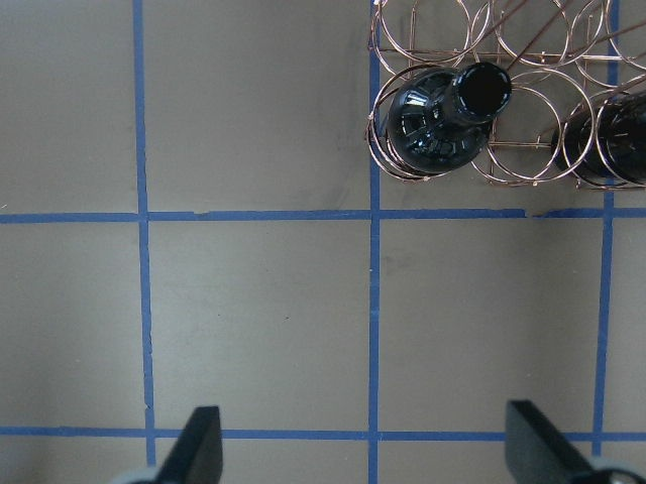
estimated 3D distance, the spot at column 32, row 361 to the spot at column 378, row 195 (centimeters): 42.1
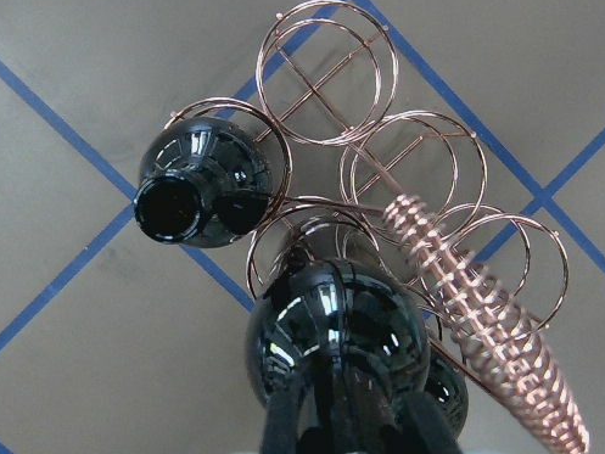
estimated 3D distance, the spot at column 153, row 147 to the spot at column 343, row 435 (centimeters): 20.7
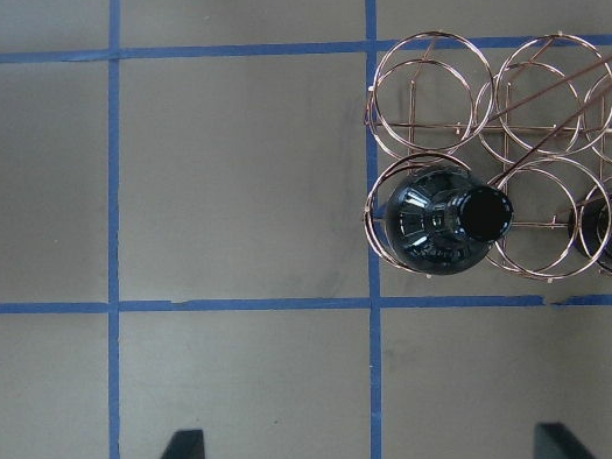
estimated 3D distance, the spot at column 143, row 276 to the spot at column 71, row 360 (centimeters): 10.5
